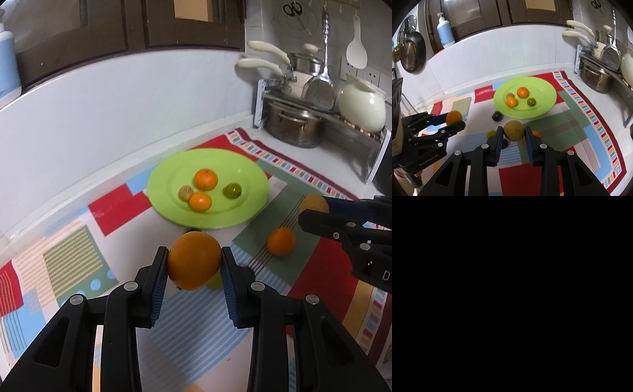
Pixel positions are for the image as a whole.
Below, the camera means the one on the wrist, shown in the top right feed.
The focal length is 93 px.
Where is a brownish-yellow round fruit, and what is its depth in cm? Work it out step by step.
Pixel: (514, 131)
Edge pixels: (503, 130), (524, 130)
Size in pixels = 524 - 503 = 21 px
True size ≈ 2.5 cm
Distance from the camera = focal length * true size / size in pixels = 93 * 2.5 / 21 = 11.1 cm
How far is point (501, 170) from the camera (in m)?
0.166
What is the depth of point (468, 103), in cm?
35.4
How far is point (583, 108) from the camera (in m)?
0.245
